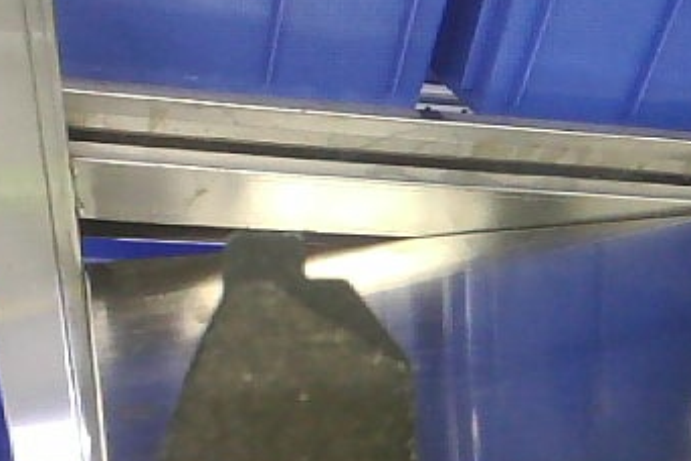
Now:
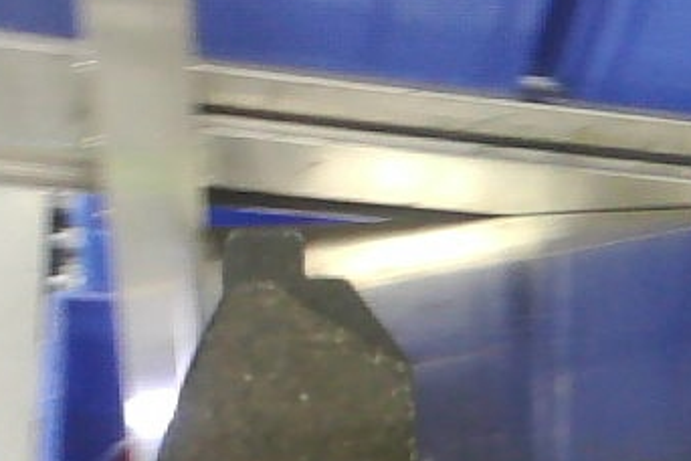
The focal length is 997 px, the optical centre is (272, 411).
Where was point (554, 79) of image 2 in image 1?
[453, 92]
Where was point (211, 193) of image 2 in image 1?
[86, 225]
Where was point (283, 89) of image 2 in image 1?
[165, 111]
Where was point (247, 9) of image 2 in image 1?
[125, 24]
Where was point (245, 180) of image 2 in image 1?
[126, 211]
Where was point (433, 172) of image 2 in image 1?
[329, 195]
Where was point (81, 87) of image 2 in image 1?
out of view
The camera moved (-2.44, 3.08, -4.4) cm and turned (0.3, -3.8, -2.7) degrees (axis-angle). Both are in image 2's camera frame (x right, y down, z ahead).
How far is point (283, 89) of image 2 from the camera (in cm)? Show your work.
Match in image 1: (165, 111)
Lens distortion: small
Corrected for the turn = (165, 111) rotated by (-0.3, 3.8, 2.7) degrees = (246, 115)
Shift in x = 246 − 283 = -37 px
Pixels from centre = 246 − 272 = -26 px
Depth = (focal length × move right − pixels from centre × move ahead) / shift = (997 × (-2.44) − (-26) × (-4.4)) / (-37) = (-2432.68 − 114.4) / (-37) = -2547.08 / (-37) = 68.8 cm
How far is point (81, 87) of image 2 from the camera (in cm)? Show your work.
Match in image 1: out of view, so can't triangulate
Depth ≈ 66.3 cm
